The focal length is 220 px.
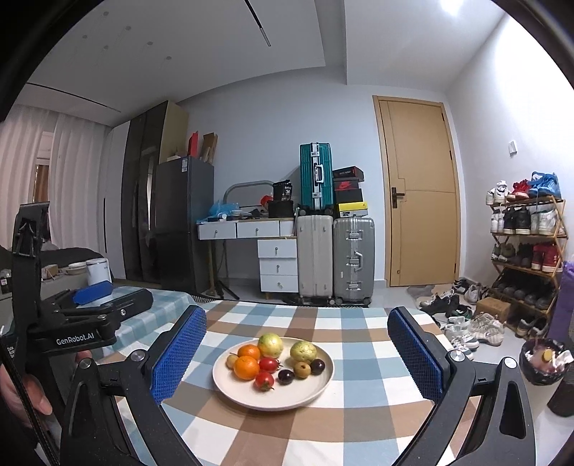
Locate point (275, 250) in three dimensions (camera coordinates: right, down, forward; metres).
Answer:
(-0.192, 0.023, 1.927)

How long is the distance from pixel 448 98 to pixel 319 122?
1833mm

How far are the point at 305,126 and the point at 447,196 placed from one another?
1.841 metres

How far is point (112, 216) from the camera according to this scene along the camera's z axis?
7.687 feet

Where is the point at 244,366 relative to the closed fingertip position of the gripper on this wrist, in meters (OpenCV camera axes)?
(-0.085, 0.151, 0.176)

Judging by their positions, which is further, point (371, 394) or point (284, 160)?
point (284, 160)

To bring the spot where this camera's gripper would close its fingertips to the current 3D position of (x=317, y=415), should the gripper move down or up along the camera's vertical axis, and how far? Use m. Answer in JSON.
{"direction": "down", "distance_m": 0.190}

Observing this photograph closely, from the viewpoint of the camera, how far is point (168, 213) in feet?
6.787

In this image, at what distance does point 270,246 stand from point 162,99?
2.627 meters

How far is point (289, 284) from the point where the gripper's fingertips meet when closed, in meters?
1.850

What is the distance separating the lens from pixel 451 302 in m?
1.385

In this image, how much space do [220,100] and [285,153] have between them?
52.09 inches

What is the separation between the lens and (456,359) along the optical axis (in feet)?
0.197

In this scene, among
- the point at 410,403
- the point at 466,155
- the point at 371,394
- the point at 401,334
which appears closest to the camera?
the point at 401,334

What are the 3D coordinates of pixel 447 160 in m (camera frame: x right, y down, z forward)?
(1.782, -1.045, 2.020)

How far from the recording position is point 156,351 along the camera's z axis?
0.066 metres

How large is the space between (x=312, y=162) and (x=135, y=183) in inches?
90.02

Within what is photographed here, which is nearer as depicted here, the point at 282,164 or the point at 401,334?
the point at 401,334

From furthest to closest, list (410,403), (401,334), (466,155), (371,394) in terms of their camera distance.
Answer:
(466,155)
(371,394)
(410,403)
(401,334)

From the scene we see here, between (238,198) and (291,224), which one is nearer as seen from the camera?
(291,224)

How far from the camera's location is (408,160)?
6.921 feet

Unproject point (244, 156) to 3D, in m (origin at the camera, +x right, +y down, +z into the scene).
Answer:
(-0.625, -1.091, 2.397)

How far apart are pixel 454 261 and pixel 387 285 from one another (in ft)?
3.031

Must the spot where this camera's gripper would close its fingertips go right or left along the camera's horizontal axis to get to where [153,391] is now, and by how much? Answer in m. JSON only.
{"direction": "left", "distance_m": 0.051}

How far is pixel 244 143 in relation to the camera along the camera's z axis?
2.381m

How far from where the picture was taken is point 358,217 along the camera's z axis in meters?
1.850

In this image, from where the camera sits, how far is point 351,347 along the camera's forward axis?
0.414 m
